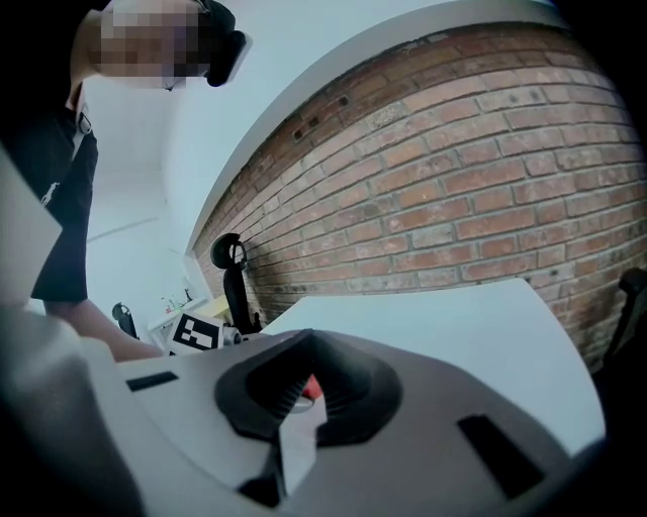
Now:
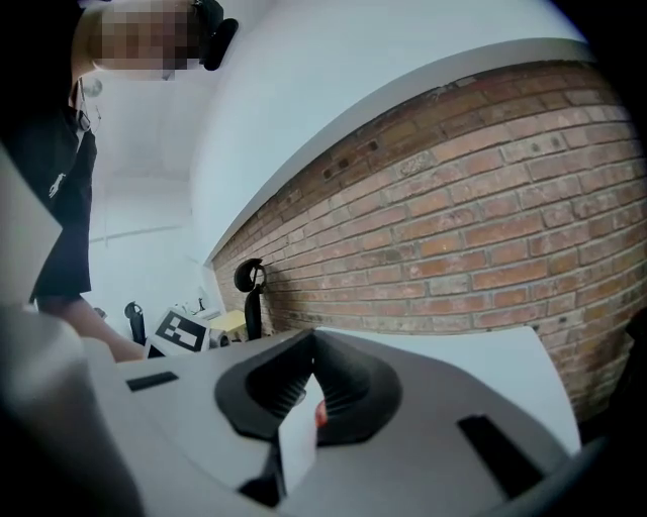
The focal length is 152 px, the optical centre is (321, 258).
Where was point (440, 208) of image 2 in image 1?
[416, 156]
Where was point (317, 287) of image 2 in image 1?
[298, 255]
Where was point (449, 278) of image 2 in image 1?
[432, 228]
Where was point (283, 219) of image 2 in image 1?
[257, 189]
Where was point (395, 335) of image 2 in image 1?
[381, 295]
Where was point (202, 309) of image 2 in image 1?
[190, 300]
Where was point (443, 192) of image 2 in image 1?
[418, 140]
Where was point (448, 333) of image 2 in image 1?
[435, 288]
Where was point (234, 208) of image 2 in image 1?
[205, 185]
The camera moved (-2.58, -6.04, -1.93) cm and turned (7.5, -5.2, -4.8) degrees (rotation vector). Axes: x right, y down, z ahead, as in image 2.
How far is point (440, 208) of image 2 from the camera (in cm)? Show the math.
In image 1: (416, 156)
Lens distortion: too large to triangulate
Depth by eye ≈ 32.6 cm
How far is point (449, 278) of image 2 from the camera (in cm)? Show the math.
In image 1: (432, 228)
Lens distortion: too large to triangulate
Depth by eye ≈ 33.8 cm
